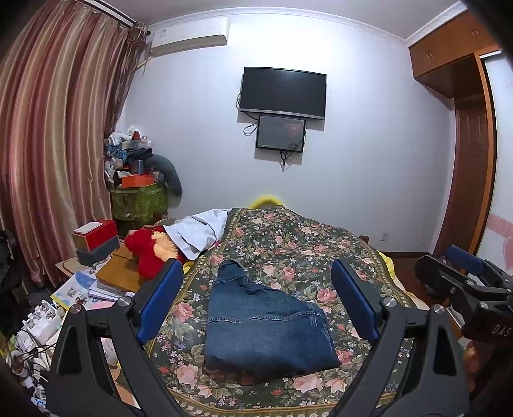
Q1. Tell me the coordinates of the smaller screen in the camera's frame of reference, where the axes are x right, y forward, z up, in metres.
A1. (0.204, 1.581, 0.625)

